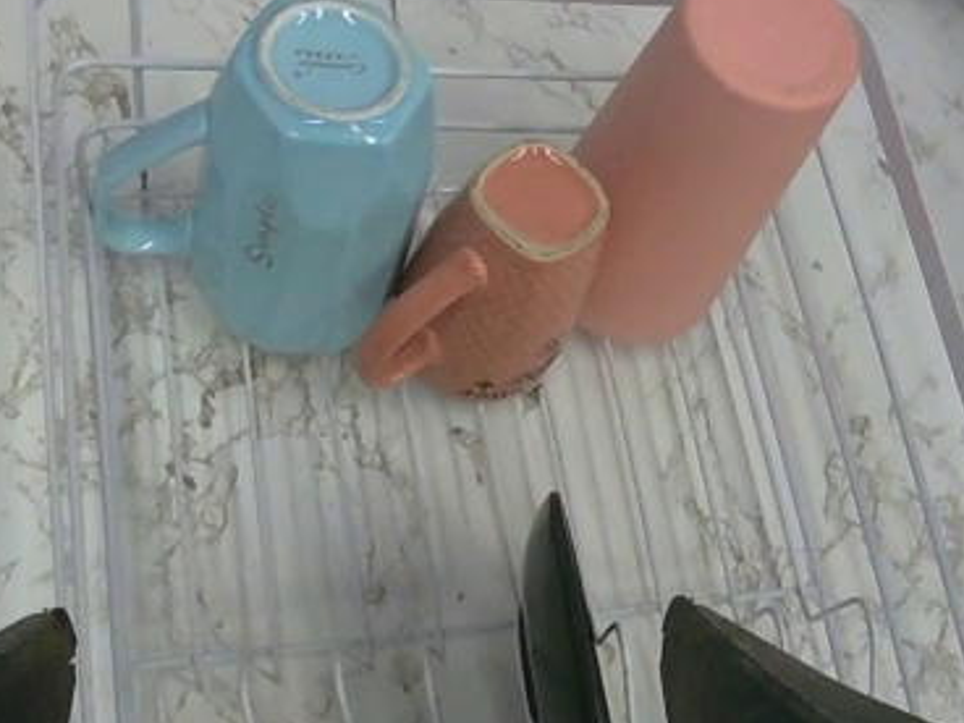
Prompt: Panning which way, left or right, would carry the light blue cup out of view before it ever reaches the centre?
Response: right

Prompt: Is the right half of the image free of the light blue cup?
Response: yes

